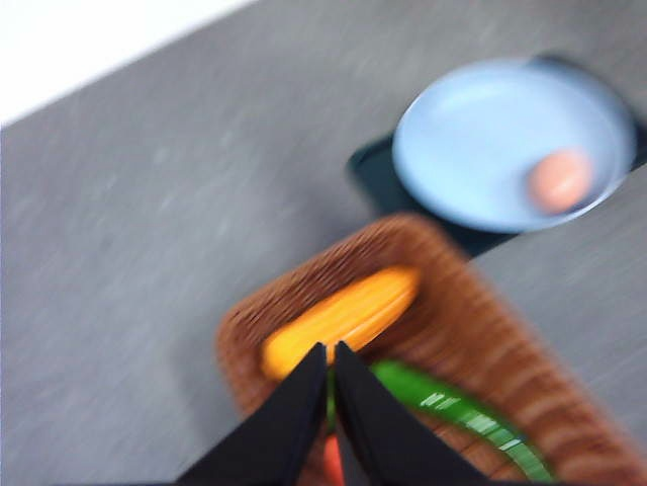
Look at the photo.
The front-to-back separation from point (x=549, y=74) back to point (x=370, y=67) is 8 centimeters.
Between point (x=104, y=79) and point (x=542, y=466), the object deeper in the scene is point (x=104, y=79).
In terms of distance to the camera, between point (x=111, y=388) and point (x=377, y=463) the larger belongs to point (x=111, y=388).
